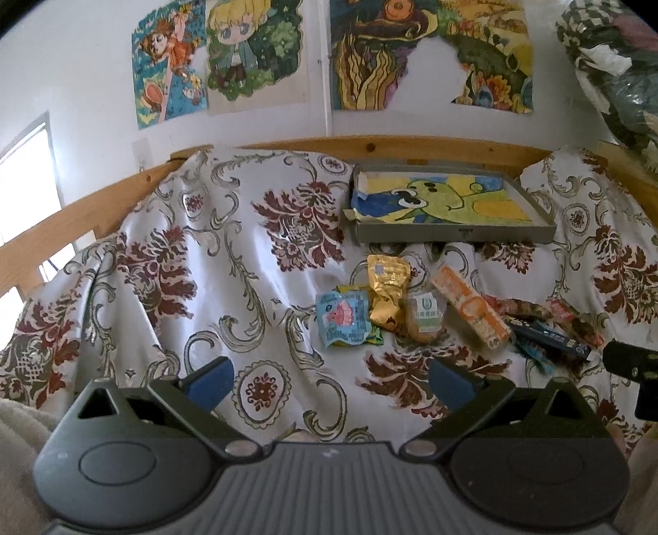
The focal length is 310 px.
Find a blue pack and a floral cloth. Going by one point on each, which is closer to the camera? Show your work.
Blue pack: pixel (344, 320), depth ≈ 35.9 cm
Floral cloth: pixel (220, 264), depth ≈ 40.1 cm
Compare the depths: 35.9 < 40.1
Closer: blue pack
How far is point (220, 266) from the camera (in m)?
0.400
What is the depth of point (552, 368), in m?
0.270
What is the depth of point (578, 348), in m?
0.261
